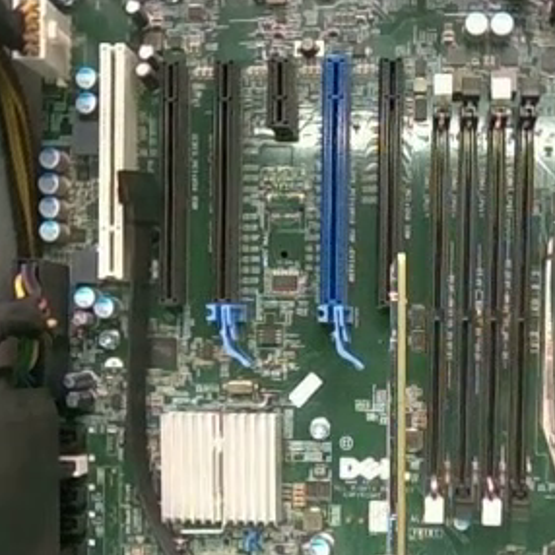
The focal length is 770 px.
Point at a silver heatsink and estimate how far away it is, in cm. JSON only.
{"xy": [218, 455], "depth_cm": 28.7}
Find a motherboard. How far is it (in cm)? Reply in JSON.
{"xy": [507, 334], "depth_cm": 28.1}
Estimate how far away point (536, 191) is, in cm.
27.9
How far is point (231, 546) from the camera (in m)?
0.295
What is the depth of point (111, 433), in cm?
29.8
